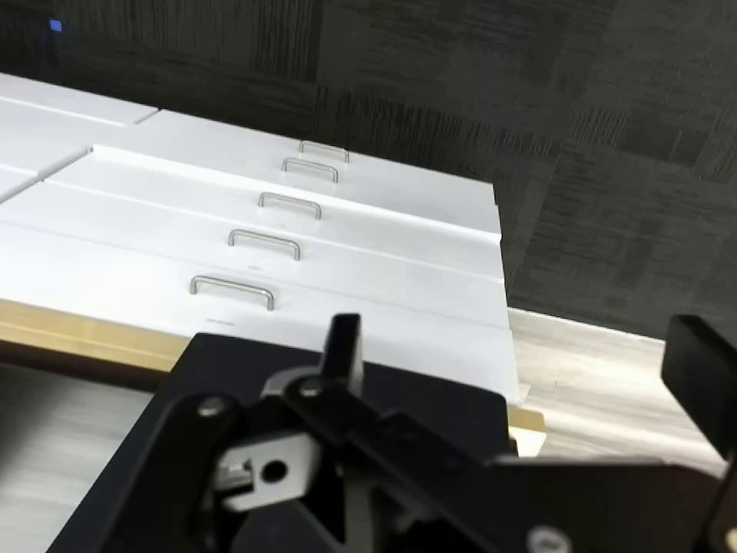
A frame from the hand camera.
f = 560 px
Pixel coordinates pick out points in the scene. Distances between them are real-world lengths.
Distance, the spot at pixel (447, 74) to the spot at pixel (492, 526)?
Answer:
approx. 53.8 in
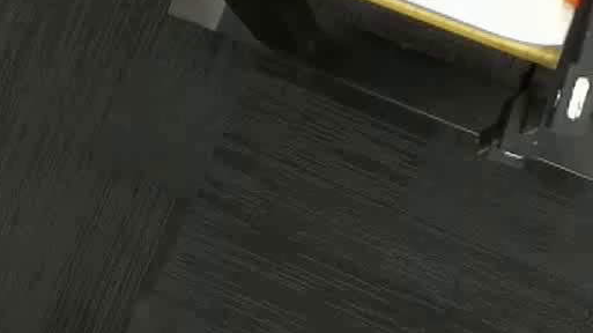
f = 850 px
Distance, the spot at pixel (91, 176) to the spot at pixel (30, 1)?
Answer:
approx. 12.0 in
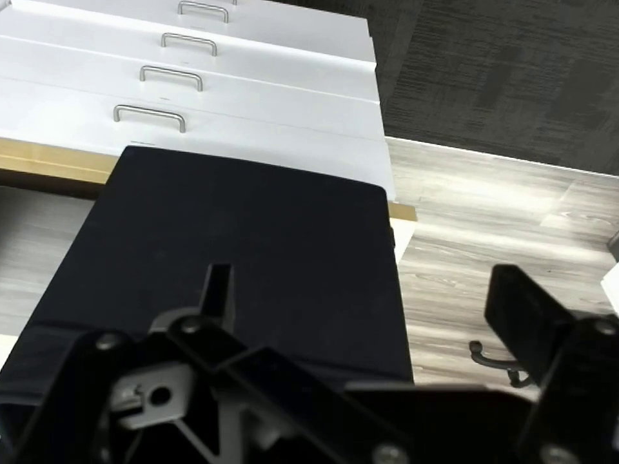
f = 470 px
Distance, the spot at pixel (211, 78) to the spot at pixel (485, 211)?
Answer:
approx. 52.4 in
